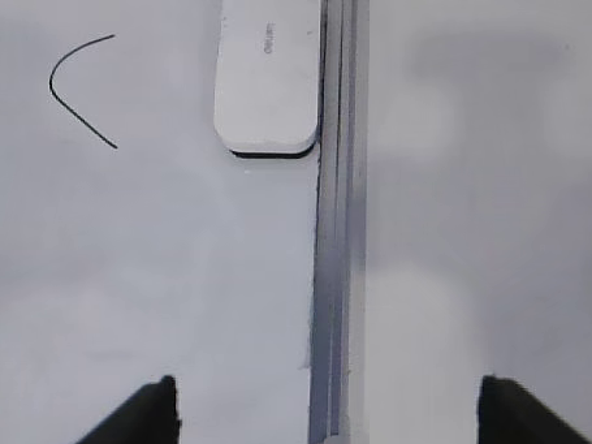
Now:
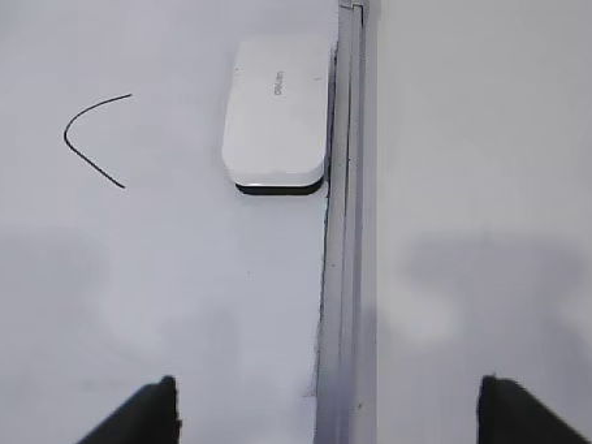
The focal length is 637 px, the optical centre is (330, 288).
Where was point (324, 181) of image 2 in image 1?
[316, 144]
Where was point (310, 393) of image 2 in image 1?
[304, 365]
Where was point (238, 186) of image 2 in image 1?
[230, 151]
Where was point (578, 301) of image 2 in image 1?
[551, 273]
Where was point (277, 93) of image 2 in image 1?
[267, 50]
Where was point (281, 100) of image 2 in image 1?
[271, 60]
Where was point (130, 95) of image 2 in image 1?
[114, 36]
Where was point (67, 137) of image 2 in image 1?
[52, 86]
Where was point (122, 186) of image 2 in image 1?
[114, 146]
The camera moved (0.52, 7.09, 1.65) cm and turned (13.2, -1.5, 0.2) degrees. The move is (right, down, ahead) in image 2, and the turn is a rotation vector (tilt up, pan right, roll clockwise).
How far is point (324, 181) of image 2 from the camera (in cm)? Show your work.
Match in image 1: (316, 144)
Lens distortion: small
With the camera's turn undone = (316, 144) rotated by (-13.2, 1.5, -0.2) degrees = (333, 293)
Parallax in y = 293 − 181 = 112 px
Pixels from centre = 293 − 288 = 5 px
Depth = (focal length × move down − pixels from centre × move ahead) / parallax = (637 × 7.09 − 5 × 1.65) / 112 = (4516.33 − 8.25) / 112 = 4508.08 / 112 = 40.3 cm
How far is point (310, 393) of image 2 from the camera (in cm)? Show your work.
Match in image 1: (304, 365)
Lens distortion: small
With the camera's turn undone = (304, 365) rotated by (-13.2, 1.5, -0.2) degrees = (320, 521)
Parallax in y = 521 − 393 = 128 px
Pixels from centre = 521 − 288 = 233 px
Depth = (focal length × move down − pixels from centre × move ahead) / parallax = (637 × 7.09 − 233 × 1.65) / 128 = (4516.33 − 384.45) / 128 = 4131.88 / 128 = 32.3 cm
